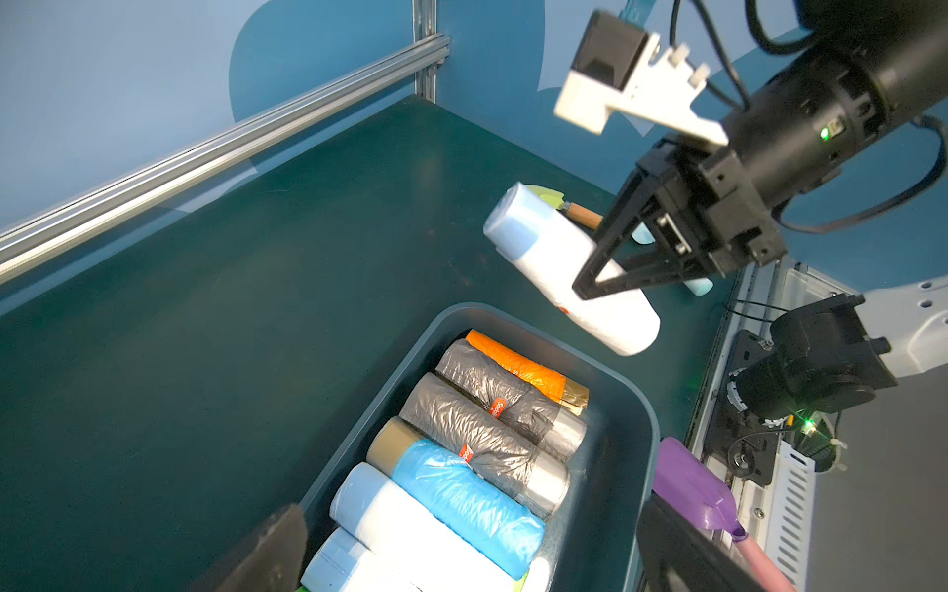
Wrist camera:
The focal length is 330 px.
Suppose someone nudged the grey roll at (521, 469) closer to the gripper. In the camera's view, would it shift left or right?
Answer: Left
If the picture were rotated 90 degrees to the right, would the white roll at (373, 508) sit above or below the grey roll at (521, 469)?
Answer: Above
